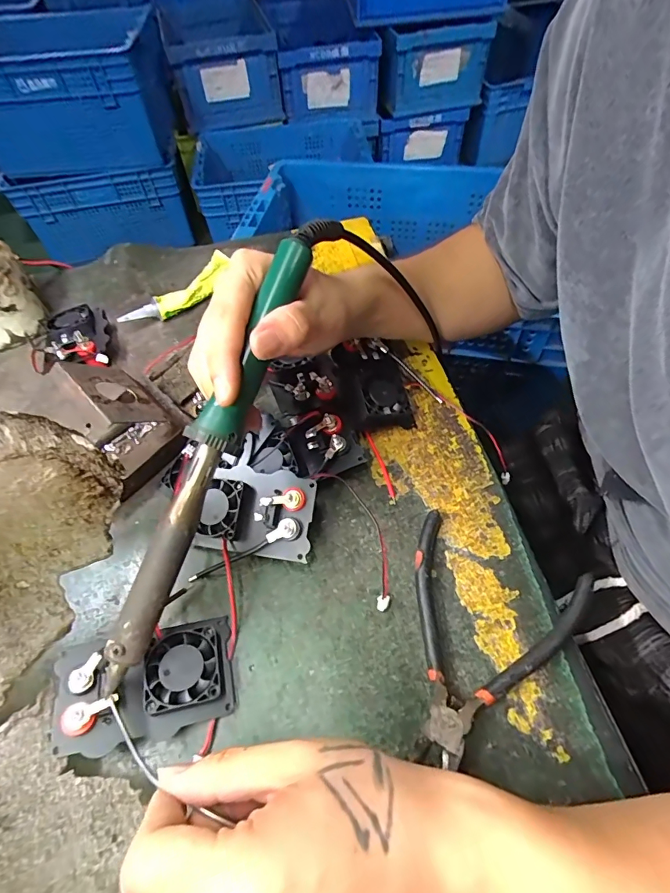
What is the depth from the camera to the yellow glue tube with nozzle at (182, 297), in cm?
44.4
